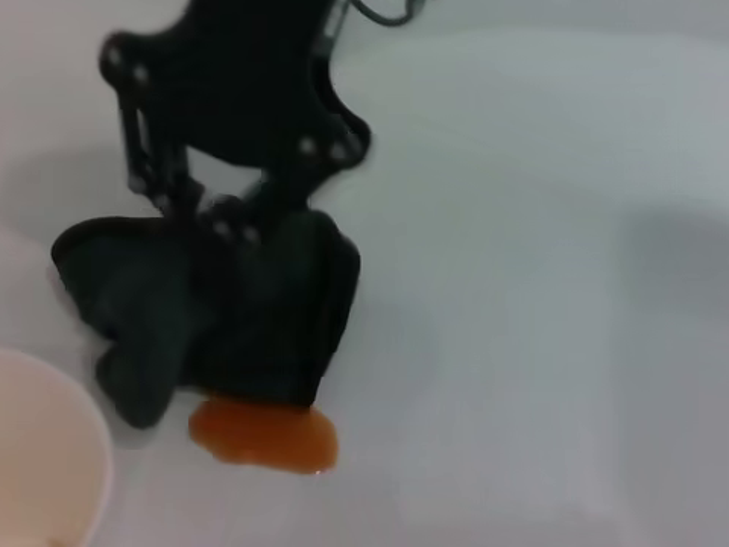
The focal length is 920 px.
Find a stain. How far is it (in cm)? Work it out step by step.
Pixel: (263, 435)
Opposite edges: (189, 428), (337, 444)
Span in the image = sqrt((337 - 189)^2 + (444 - 428)^2) = 149 px
Actual span ≈ 4.9 cm
Distance from the camera = focal length * actual span / span in the image = 920 * 4.9 / 149 = 30.3 cm
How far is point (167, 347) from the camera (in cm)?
29.3
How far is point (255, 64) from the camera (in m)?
0.262
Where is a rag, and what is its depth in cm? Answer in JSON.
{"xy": [211, 307], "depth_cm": 30.4}
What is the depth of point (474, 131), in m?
0.448
